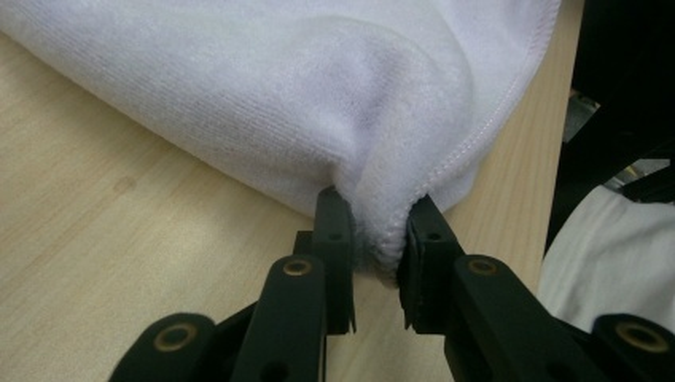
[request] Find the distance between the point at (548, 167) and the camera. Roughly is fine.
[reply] Depth: 18 cm.
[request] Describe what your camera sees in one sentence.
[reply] Black gripper fingers are pinching the edge of a pale, fuzzy cloth over a light wood-grain surface, with some white fabric and dark shapes off to the right.
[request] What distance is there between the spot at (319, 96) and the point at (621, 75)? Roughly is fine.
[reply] About 37 cm apart.
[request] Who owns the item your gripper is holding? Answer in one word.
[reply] Unknown
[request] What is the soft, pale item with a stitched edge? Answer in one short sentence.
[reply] It is a piece of cloth that looks like a towel.
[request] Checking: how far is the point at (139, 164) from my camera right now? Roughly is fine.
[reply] The camera is 12 cm from the point at (139, 164).
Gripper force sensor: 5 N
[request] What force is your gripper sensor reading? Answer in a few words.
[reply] 5 N
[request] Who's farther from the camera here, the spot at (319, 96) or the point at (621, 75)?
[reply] The point at (621, 75), I'd say.
